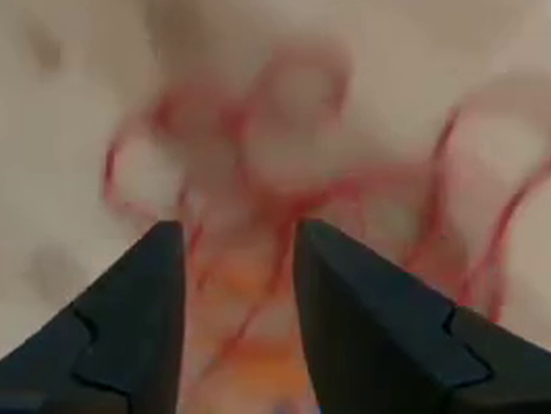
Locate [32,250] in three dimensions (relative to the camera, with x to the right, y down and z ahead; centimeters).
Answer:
(-8.3, 1.5, 22.3)

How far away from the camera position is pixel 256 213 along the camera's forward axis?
0.223 m

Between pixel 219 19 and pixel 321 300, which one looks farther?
pixel 219 19

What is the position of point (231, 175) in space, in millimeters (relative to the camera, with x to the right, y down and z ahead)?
(-15, -10, 223)

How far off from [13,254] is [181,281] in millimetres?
151

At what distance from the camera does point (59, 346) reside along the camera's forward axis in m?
0.065

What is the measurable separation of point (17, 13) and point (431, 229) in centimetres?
15.8

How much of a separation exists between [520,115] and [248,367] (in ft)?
0.388

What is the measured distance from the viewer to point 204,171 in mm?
223

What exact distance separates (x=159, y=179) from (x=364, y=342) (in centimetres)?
15.2

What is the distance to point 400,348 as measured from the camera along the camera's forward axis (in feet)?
0.237

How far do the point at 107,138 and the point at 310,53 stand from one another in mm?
74

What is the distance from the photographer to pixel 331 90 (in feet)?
0.736

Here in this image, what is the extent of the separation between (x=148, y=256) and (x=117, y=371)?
0.028m

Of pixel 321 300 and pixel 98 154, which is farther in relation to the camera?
pixel 98 154

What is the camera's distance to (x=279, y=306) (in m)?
0.222

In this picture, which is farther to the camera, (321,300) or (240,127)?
(240,127)

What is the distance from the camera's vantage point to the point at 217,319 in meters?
0.222

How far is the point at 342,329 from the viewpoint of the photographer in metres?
0.089

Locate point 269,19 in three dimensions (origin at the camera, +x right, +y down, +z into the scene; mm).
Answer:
(-2, -63, 224)

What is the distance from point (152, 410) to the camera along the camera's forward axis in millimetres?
69
